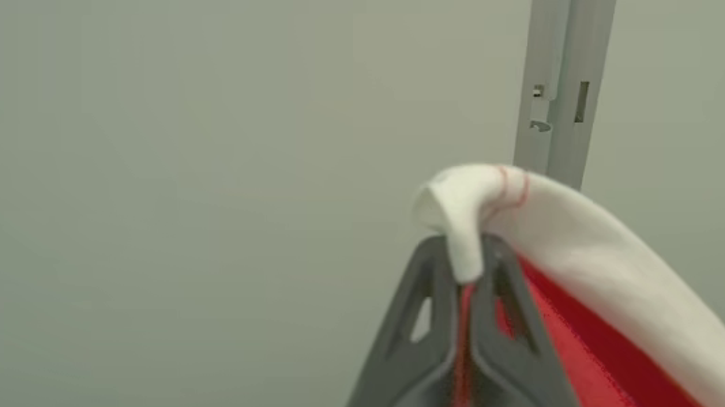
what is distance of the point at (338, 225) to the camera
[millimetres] Estimated at 523 mm.
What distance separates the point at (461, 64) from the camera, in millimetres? It's about 481 mm away.
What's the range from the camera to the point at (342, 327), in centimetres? The depth is 56.1 cm.
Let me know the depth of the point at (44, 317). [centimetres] Depth: 52.5 cm.
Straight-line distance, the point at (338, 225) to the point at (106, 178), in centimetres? 16.6 cm
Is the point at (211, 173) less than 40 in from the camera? yes
